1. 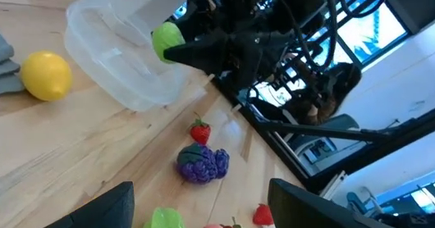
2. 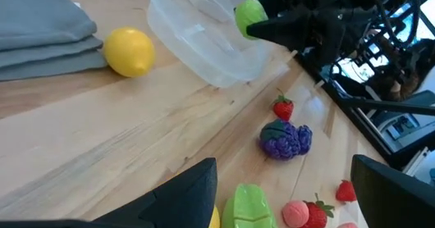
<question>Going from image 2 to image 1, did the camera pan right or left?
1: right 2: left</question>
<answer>1</answer>
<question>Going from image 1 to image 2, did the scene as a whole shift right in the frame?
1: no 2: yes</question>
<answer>2</answer>
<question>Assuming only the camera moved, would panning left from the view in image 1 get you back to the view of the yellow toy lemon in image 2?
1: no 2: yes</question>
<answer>2</answer>
